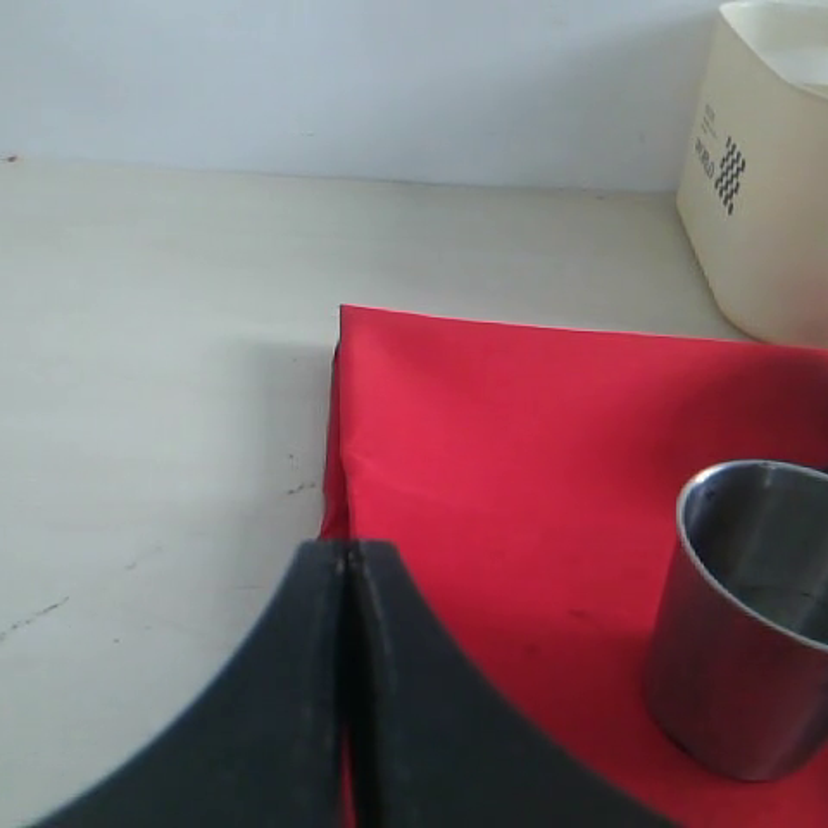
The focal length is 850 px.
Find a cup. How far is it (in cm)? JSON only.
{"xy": [730, 647], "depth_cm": 24.3}
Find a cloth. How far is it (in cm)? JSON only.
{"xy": [523, 457], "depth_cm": 38.8}
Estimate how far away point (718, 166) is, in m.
0.553
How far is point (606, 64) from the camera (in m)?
0.608
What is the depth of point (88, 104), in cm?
62.6
